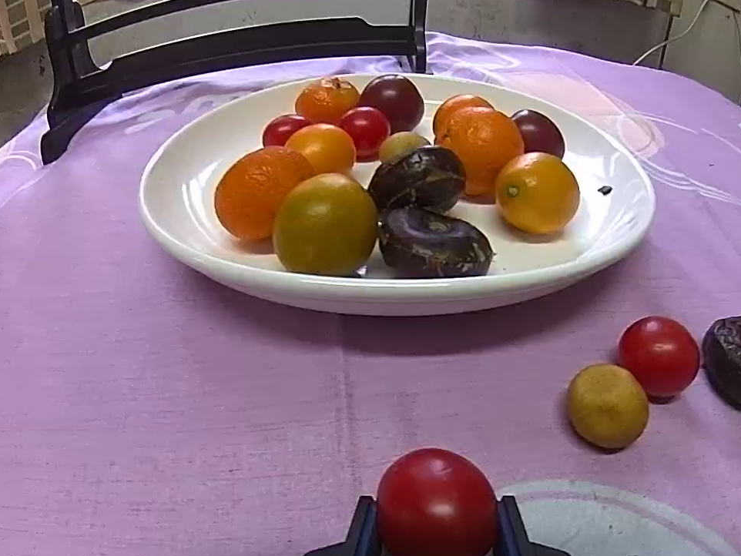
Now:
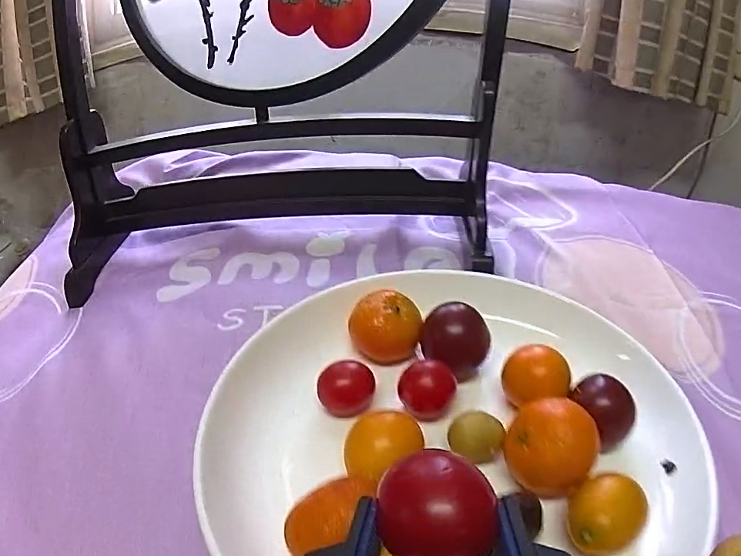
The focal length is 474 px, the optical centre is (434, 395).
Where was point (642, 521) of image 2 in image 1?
[572, 199]
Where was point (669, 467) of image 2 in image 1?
[606, 190]
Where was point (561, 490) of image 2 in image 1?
[487, 185]
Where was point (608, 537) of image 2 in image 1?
[535, 198]
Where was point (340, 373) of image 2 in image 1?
[282, 122]
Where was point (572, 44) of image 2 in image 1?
out of view
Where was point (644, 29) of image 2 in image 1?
out of view
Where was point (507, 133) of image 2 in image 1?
hidden
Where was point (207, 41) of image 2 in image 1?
out of view
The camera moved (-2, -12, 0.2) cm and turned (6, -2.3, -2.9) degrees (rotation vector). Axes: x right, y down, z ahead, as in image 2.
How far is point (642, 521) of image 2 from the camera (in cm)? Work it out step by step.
In image 1: (572, 199)
Lens distortion: too large to triangulate
Depth ~ 19.0 cm
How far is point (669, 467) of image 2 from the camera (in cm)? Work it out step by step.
In image 1: (606, 190)
Lens distortion: too large to triangulate
Depth ~ 23.1 cm
